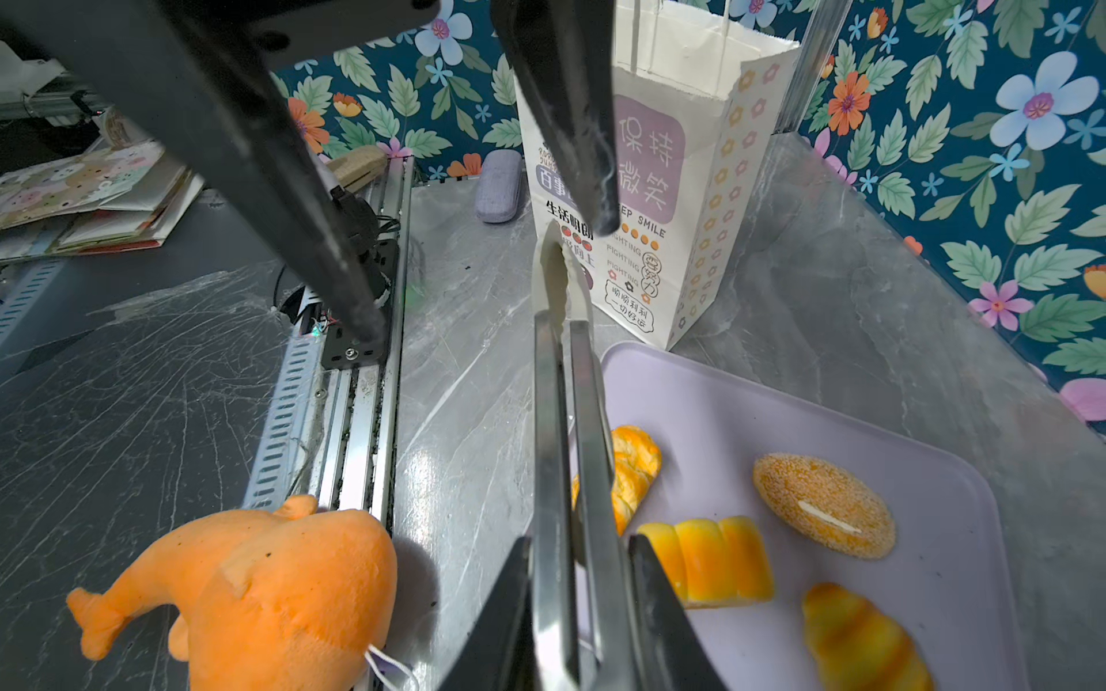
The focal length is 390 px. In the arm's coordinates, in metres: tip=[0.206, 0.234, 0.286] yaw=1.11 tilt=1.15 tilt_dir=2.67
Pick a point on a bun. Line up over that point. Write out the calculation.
Bun: pixel (822, 505)
Where the gripper would land: (575, 554)
Offset right in the picture ≈ 0.203 m
Offset up in the picture ≈ 0.074 m
Picture right, in the arm's axes = (cos(yaw), sin(yaw)) = (cos(1.11), sin(1.11)) = (0.445, 0.896)
Picture up, in the arm's axes = (-sin(yaw), cos(yaw)) = (-0.896, 0.445)
Move = offset right · picture right + offset up · picture up = 0.203 · (0.445, 0.896) + 0.074 · (-0.896, 0.445) = (0.024, 0.215) m
New position = tip + move = (0.206, 0.234) + (0.024, 0.215) = (0.230, 0.449) m
Distance to move = √(0.024² + 0.215²) = 0.216 m
Lined up to begin with (within 0.02 m)? 0.216 ≥ 0.02, so no
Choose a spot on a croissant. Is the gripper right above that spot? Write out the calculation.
Croissant: pixel (862, 640)
Where the gripper would land: (575, 554)
Offset right in the picture ≈ 0.199 m
Offset up in the picture ≈ -0.008 m
Picture right, in the arm's axes = (cos(yaw), sin(yaw)) = (cos(1.11), sin(1.11)) = (0.445, 0.896)
Picture up, in the arm's axes = (-sin(yaw), cos(yaw)) = (-0.896, 0.445)
Move = offset right · picture right + offset up · picture up = 0.199 · (0.445, 0.896) + (-0.008) · (-0.896, 0.445) = (0.096, 0.175) m
New position = tip + move = (0.206, 0.234) + (0.096, 0.175) = (0.302, 0.409) m
Distance to move = √(0.096² + 0.175²) = 0.200 m
Lined up (within 0.02 m)? 0.200 ≥ 0.02, so no
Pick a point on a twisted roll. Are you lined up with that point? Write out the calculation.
Twisted roll: pixel (634, 461)
Where the gripper would land: (575, 554)
Offset right in the picture ≈ 0.056 m
Offset up in the picture ≈ 0.114 m
Picture right, in the arm's axes = (cos(yaw), sin(yaw)) = (cos(1.11), sin(1.11)) = (0.445, 0.896)
Picture up, in the arm's axes = (-sin(yaw), cos(yaw)) = (-0.896, 0.445)
Move = offset right · picture right + offset up · picture up = 0.056 · (0.445, 0.896) + 0.114 · (-0.896, 0.445) = (-0.077, 0.101) m
New position = tip + move = (0.206, 0.234) + (-0.077, 0.101) = (0.129, 0.335) m
Distance to move = √((-0.077)² + 0.101²) = 0.127 m
Lined up (within 0.02 m)? 0.127 ≥ 0.02, so no
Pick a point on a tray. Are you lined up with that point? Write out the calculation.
Tray: pixel (778, 406)
Where the gripper would land: (575, 554)
Offset right in the picture ≈ 0.219 m
Offset up in the picture ≈ 0.181 m
Picture right, in the arm's axes = (cos(yaw), sin(yaw)) = (cos(1.11), sin(1.11)) = (0.445, 0.896)
Picture up, in the arm's axes = (-sin(yaw), cos(yaw)) = (-0.896, 0.445)
Move = offset right · picture right + offset up · picture up = 0.219 · (0.445, 0.896) + 0.181 · (-0.896, 0.445) = (-0.065, 0.277) m
New position = tip + move = (0.206, 0.234) + (-0.065, 0.277) = (0.141, 0.511) m
Distance to move = √((-0.065)² + 0.277²) = 0.285 m
Lined up (within 0.02 m)? 0.285 ≥ 0.02, so no
